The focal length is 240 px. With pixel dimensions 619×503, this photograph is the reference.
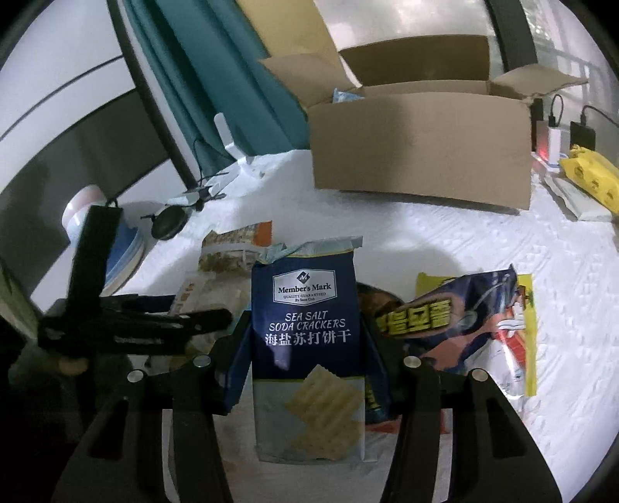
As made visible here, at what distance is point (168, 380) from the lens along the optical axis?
6.6 cm

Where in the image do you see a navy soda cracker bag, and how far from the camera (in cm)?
(307, 332), 9.8 cm

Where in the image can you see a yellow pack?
[592,174]

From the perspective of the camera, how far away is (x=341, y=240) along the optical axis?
0.381 feet

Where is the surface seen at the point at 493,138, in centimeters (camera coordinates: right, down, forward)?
(18.2, -11.1, 15.8)

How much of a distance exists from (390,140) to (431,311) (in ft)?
0.613

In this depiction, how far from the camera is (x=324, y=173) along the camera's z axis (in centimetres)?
28.0

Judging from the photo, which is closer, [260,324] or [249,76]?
[260,324]

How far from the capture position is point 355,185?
0.266 m

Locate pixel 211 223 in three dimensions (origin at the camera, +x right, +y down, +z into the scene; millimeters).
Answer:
(-170, -52, 396)

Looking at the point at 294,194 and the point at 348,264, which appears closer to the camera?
the point at 348,264

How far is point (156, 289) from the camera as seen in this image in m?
0.314

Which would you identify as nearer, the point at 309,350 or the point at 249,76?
the point at 309,350

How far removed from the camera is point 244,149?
2.039ft

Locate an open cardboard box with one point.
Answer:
(421, 142)

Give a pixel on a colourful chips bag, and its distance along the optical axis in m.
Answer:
[464, 321], 0.099 m

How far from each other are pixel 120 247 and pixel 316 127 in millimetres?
423

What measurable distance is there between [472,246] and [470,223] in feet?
0.119

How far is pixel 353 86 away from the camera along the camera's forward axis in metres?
0.365

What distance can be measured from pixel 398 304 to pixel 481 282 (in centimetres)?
4.9

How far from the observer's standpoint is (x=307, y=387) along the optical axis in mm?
89
